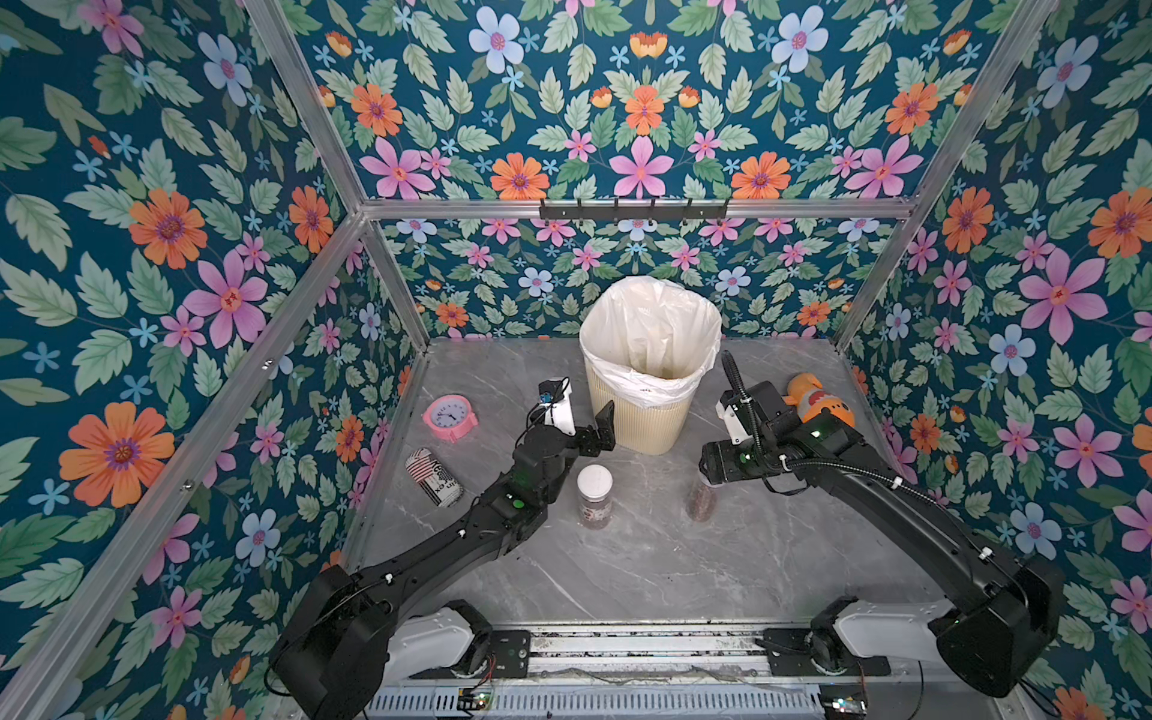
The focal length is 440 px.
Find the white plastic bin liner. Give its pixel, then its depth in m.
(656, 339), 0.987 m
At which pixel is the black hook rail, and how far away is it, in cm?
(579, 212), 93.8 cm
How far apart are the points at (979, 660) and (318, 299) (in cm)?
108.6
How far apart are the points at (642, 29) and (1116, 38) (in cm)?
65.1
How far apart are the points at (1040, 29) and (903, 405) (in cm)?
69.7
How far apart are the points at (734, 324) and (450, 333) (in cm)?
79.9
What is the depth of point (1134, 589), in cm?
58.0
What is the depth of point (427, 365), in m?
1.193
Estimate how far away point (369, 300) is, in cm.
102.9
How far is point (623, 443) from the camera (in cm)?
99.0
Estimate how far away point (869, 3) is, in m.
0.694
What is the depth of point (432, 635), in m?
0.566
